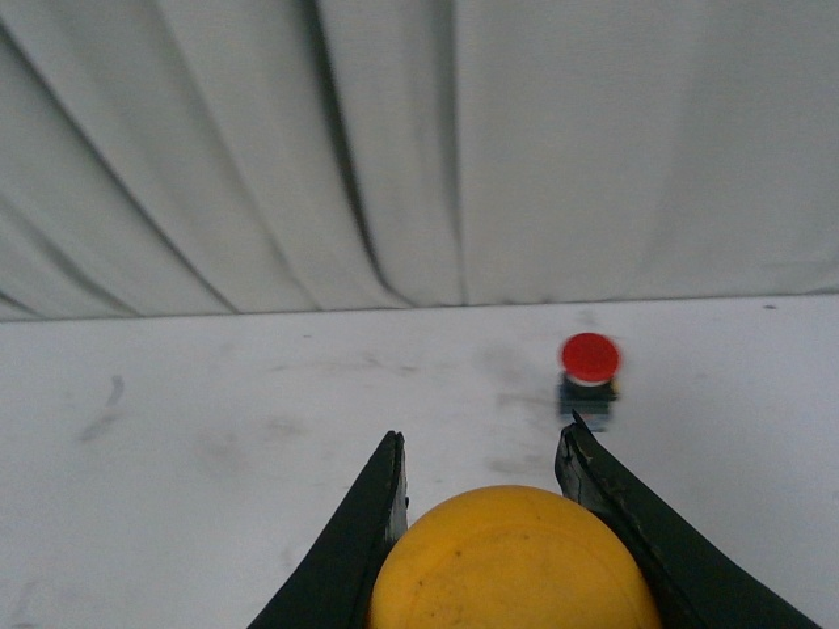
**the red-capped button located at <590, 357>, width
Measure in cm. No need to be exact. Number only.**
4

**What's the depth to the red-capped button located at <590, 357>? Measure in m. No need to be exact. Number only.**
0.33

